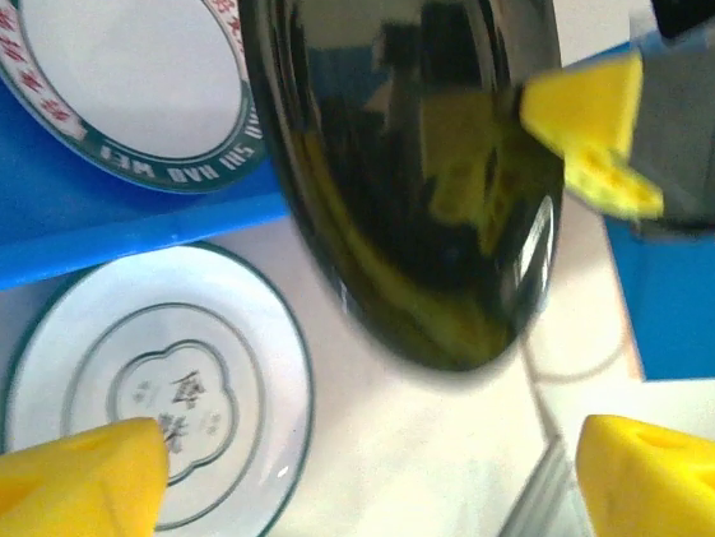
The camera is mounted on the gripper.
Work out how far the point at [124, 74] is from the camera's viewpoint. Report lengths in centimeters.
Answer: 27.9 cm
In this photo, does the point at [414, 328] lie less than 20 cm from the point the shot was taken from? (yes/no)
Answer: Yes
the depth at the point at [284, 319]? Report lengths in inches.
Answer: 13.2 in
